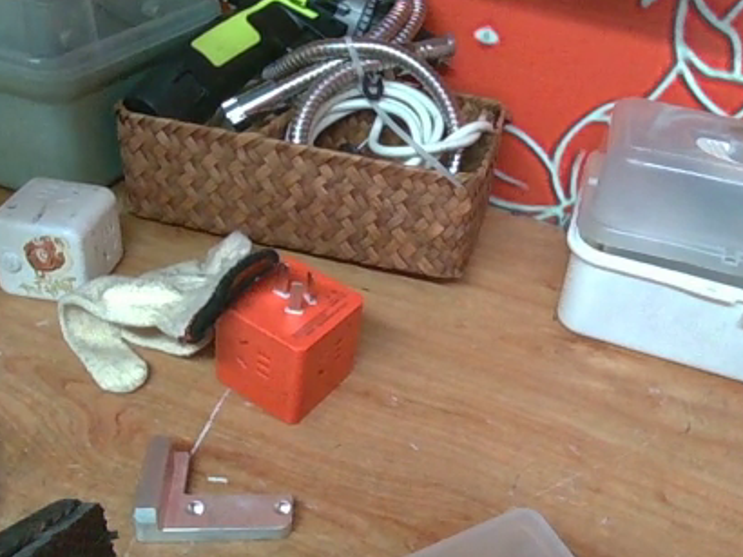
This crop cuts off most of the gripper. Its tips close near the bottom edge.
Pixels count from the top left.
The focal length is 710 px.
- How far ahead along the tool axis is the orange cube plug from the TCP?
a: 5.7 in
b: 25.8 in
c: 9.4 in
d: 15.6 in
- c
- Is the orange cube plug left or right of the gripper, and by how much?
a: left: 3.1 in
b: right: 3.1 in
- a
- What forward distance along the gripper's pointing direction separates the fingertips from the white box at <55, 236>?
a: 12.0 in
b: 21.7 in
- a
- Looking at the image, is the white box at <55, 236> situated on the gripper's left or right?
a: right
b: left
- b
